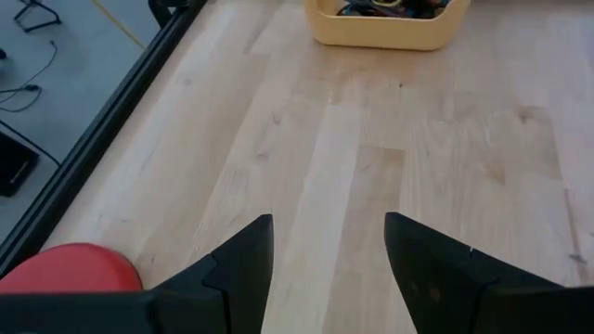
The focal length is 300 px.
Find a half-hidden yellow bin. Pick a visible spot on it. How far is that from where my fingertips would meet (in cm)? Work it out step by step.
Where the fingertips would meet: pixel (327, 222), depth ≈ 11.0 cm
Half-hidden yellow bin: pixel (388, 32), depth ≈ 36.0 cm
Ahead = object depth - fingertip depth = 36.0 - 11.0 = 25.0 cm
Right of the fingertips ≈ 9.7 cm
Down from the fingertips ≈ -18.4 cm
Distance = sqrt(ahead^2 + right^2 + down^2) = sqrt(25.0^2 + 9.7^2 + (-18.4)^2) = 32.5 cm
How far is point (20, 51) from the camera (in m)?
2.068
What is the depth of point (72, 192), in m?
0.330
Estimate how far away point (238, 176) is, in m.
0.320
